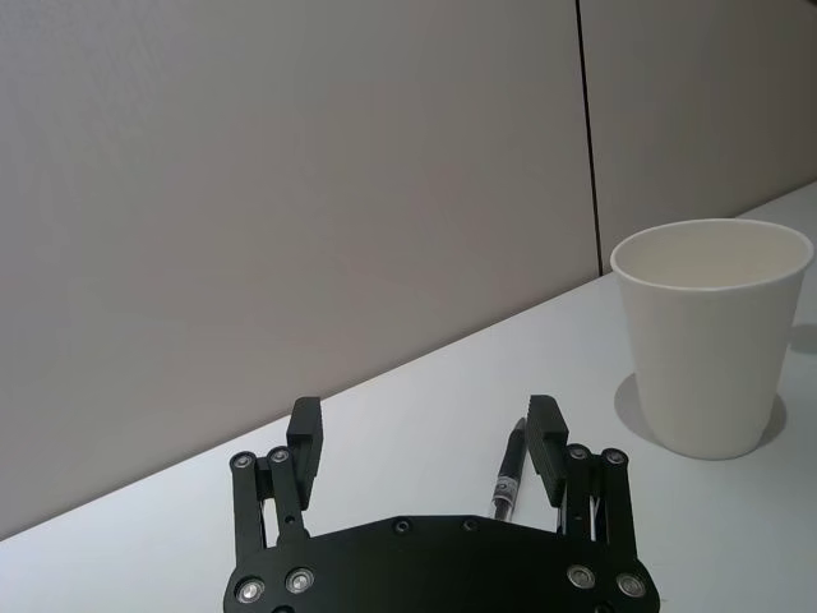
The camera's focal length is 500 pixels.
Please tell me how long the pen holder at (x=709, y=339) is.
A. 4 cm B. 7 cm C. 13 cm
C
Range to the pen holder at (x=709, y=339)?
A. 11 cm B. 22 cm C. 92 cm D. 45 cm
B
How far does the thin black pen at (x=509, y=470) lie from the point of view of this shot?
A. 64 cm B. 141 cm C. 310 cm D. 29 cm
D
